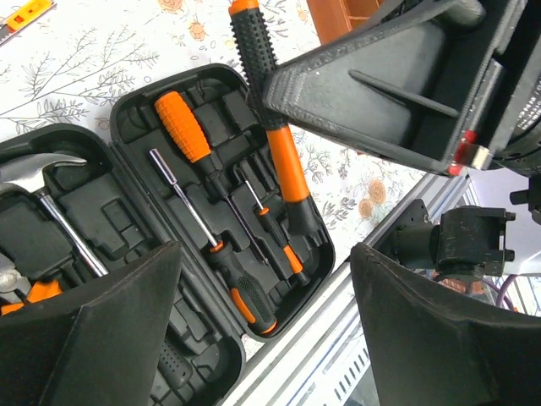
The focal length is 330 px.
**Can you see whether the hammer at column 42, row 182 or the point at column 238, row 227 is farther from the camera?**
The point at column 238, row 227

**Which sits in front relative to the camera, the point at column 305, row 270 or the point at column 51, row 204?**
The point at column 51, row 204

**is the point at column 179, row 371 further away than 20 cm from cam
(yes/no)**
Yes

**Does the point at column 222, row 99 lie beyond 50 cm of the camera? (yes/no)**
No

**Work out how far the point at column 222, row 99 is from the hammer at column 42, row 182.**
~16.9 cm

